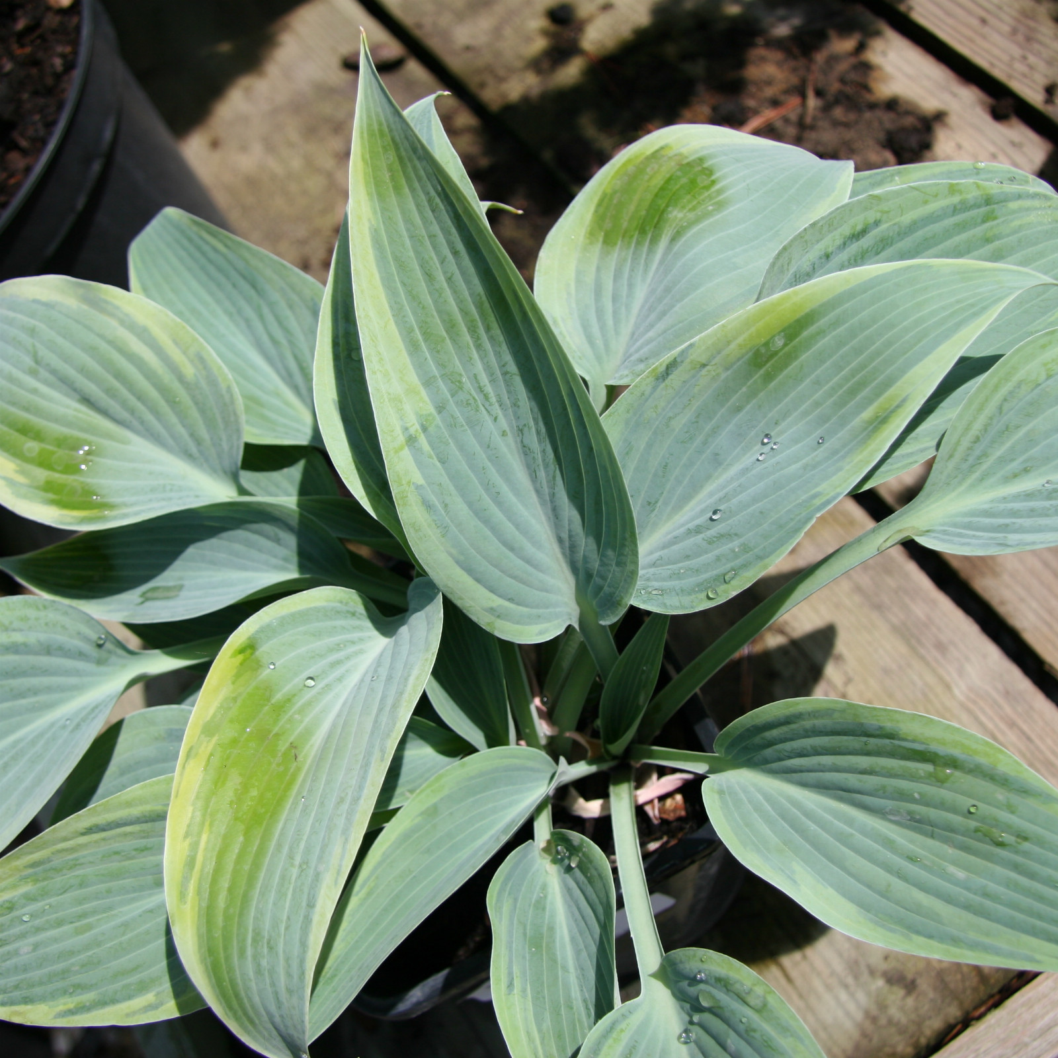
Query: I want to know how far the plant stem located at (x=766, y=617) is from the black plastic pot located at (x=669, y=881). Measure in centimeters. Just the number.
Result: 10.2
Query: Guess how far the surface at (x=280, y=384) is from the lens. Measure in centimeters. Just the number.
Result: 42.5
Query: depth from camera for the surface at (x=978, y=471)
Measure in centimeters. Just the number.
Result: 33.5
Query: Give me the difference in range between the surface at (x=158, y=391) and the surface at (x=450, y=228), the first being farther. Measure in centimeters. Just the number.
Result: 9.4
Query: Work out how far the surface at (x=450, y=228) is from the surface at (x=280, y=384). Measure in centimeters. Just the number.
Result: 16.0
